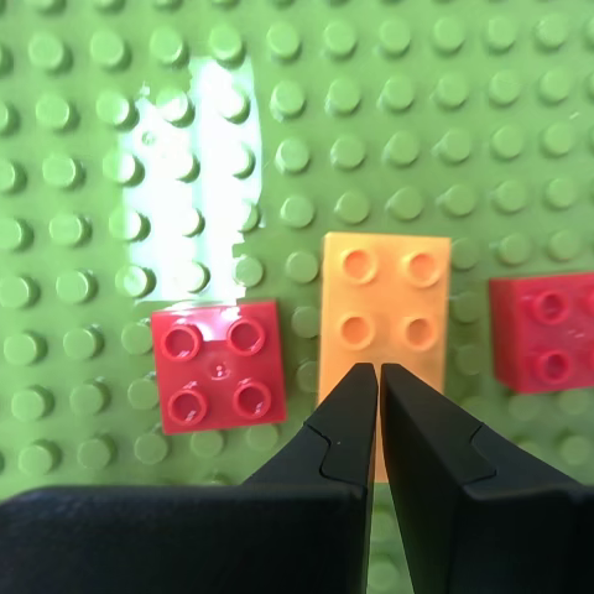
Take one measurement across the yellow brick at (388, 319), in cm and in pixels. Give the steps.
True size ~ 3.3 cm
Edge pixels: (321, 317), (447, 322)
Size in the image = sqrt((447 - 321)**2 + (322 - 317)**2) = 126 px
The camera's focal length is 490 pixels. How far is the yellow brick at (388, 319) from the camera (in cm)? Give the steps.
Depth = focal length * true size / size in the image = 490 * 3.3 / 126 = 12.8 cm
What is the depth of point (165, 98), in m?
0.143
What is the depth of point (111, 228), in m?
0.144
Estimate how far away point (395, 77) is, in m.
0.147
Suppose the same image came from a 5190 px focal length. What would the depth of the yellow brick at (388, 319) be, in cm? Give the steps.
Depth = focal length * true size / size in the image = 5190 * 3.3 / 126 = 135.9 cm
